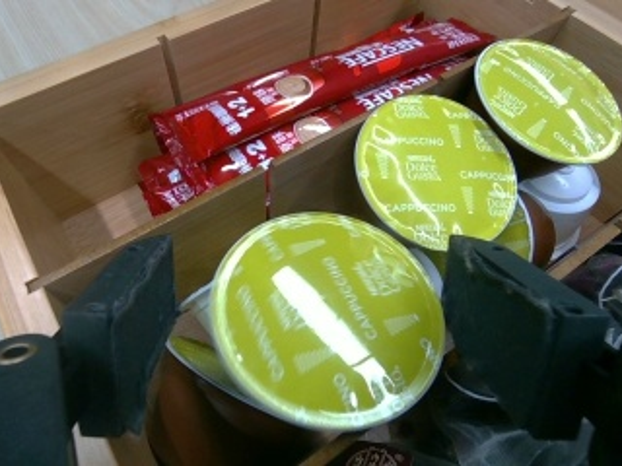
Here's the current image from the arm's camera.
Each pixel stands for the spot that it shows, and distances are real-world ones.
Give an estimate of the distance between pixel (x=175, y=94) and pixel (x=413, y=206).

10.6 cm.

How much is the distance from pixel (x=253, y=377) to pixel (x=360, y=109)?

12.0 cm.

At what distance from the camera does pixel (x=173, y=117) appear?

16.4 cm.

Pixel (x=315, y=408) to pixel (x=113, y=224), how far?

13.9 cm.

